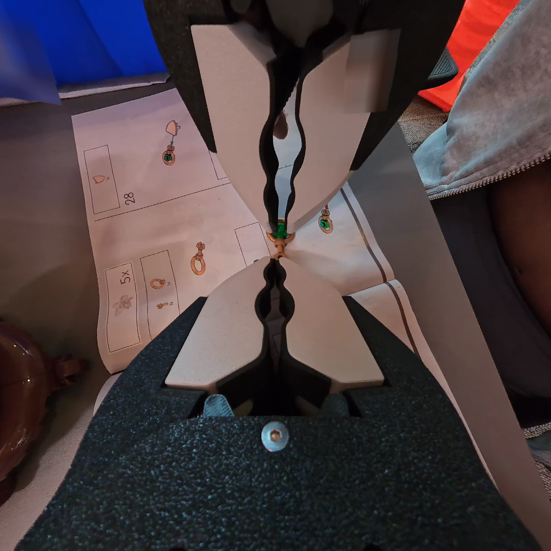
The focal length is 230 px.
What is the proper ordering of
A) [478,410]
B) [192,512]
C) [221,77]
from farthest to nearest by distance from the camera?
[478,410] > [221,77] > [192,512]

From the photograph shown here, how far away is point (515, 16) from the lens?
15.5 centimetres

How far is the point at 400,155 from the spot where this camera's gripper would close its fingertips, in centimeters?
12.6

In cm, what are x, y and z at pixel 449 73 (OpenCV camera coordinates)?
(21.1, -24.5, 27.9)

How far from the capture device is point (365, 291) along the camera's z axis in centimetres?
14.5

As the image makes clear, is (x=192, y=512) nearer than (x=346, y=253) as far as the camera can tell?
Yes

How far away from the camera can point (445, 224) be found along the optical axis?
20.8cm

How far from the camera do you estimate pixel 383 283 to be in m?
0.147

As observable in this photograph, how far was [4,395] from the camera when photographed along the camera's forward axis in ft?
0.338

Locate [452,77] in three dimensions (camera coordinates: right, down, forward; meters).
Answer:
(0.217, -0.243, 0.284)

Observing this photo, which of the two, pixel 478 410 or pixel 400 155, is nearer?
pixel 478 410

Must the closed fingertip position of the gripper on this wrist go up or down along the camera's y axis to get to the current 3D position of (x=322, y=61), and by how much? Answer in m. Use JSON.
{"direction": "up", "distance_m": 0.061}

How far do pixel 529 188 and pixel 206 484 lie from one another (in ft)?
0.814

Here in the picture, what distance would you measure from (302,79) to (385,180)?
111mm

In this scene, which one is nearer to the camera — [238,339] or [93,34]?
[238,339]

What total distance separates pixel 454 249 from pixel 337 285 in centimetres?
13.2

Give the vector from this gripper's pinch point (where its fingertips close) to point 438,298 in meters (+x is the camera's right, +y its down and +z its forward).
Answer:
(0.102, 0.023, 0.000)

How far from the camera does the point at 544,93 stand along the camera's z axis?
14.3 centimetres

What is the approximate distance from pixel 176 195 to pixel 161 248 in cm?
4.0

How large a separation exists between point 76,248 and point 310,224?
6.08 inches

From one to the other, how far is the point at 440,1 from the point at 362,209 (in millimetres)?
104

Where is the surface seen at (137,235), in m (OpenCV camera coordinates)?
(-0.092, -0.027, 0.153)

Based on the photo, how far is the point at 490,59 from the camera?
6.55 inches

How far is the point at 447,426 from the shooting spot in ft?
0.178

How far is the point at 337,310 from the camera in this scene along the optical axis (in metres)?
0.088

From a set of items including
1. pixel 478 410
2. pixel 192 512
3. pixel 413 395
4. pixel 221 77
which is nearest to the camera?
pixel 192 512

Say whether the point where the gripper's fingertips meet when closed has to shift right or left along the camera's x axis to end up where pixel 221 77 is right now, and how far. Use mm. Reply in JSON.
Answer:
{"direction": "left", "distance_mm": 19}
